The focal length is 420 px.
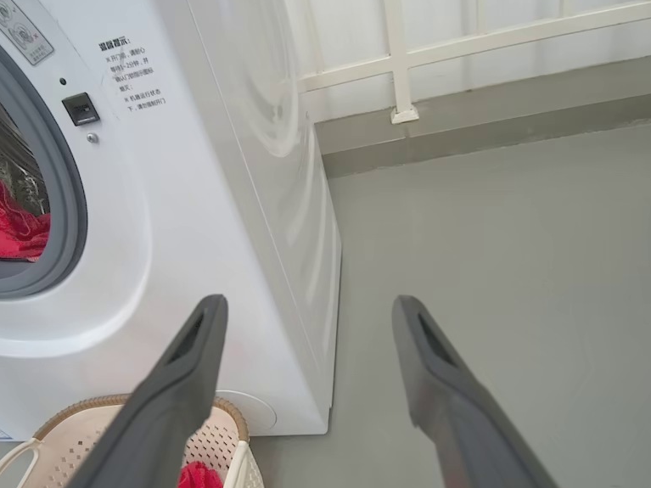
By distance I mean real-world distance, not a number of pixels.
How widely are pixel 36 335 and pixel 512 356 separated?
1.955 feet

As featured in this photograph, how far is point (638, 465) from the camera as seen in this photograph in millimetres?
425

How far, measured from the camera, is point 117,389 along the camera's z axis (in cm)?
46.9

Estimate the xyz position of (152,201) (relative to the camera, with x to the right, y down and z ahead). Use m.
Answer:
(-0.134, -0.033, 0.315)

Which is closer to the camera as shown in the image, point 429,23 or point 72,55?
point 72,55

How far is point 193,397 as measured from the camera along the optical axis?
81 mm

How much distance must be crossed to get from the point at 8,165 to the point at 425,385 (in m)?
0.588

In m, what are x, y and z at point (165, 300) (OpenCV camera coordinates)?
(-0.150, 0.052, 0.376)

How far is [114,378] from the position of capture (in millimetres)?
456

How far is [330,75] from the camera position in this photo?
1.137 metres

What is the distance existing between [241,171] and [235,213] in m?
0.038

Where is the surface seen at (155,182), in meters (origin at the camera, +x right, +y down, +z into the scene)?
(-0.127, -0.046, 0.305)

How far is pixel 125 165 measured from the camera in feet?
1.022

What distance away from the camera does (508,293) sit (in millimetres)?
662

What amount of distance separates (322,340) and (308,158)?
0.878ft

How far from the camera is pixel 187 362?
8.1 cm

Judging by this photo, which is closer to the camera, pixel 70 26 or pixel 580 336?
pixel 70 26

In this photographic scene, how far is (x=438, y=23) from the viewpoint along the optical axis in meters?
1.114

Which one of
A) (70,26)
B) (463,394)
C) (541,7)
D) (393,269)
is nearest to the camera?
(463,394)

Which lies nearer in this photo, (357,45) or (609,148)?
(609,148)

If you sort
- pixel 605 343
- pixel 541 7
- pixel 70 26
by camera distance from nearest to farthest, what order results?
1. pixel 70 26
2. pixel 605 343
3. pixel 541 7

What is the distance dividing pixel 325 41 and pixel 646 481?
1.119 metres

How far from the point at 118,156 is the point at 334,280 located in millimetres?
450
